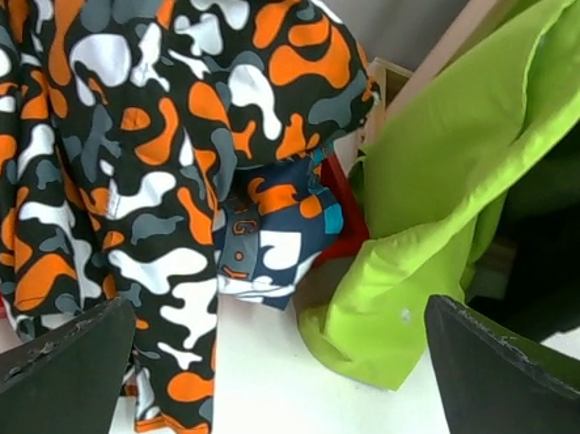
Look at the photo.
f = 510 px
The spot at column 1, row 387 — depth? 8.0 centimetres
The spot at column 365, row 371 — depth? 46.6 centimetres
The spot at column 384, row 132 — depth? 44.0 centimetres
The spot at column 312, row 81 — depth? 36.2 centimetres
The spot at column 54, row 272 — depth? 28.4 centimetres
The spot at column 393, row 369 — depth? 46.7 centimetres
Please tell me the depth of the spot at column 68, row 258 as seen from the camera. 29.9 centimetres
